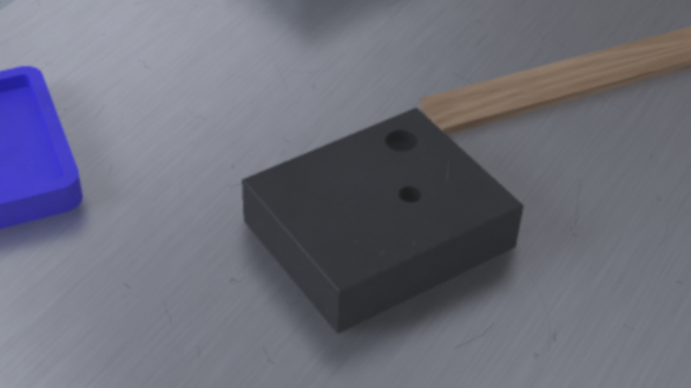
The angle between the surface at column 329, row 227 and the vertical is 90 degrees.
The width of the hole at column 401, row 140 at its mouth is 15mm.
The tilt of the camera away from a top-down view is 47 degrees.
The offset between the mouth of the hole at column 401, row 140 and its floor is 7mm.
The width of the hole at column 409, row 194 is 10mm.
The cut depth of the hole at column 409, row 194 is 7mm.
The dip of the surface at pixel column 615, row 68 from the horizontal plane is 0 degrees.
